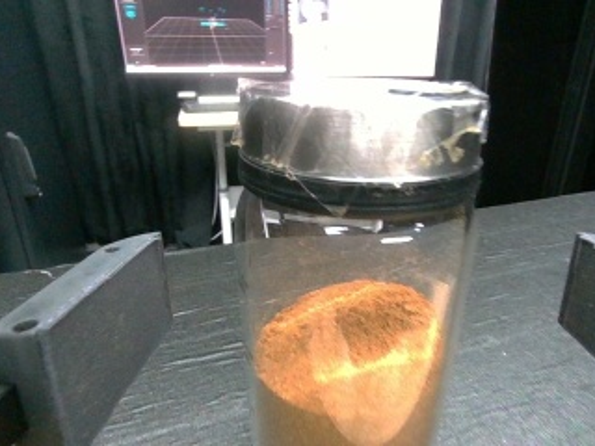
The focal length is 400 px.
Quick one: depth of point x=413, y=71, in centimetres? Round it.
179 centimetres
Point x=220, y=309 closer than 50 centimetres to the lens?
yes
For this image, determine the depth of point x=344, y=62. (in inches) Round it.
73 inches
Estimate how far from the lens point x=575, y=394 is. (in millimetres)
150 millimetres
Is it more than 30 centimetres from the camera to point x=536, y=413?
no
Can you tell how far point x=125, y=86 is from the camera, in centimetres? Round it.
198 centimetres
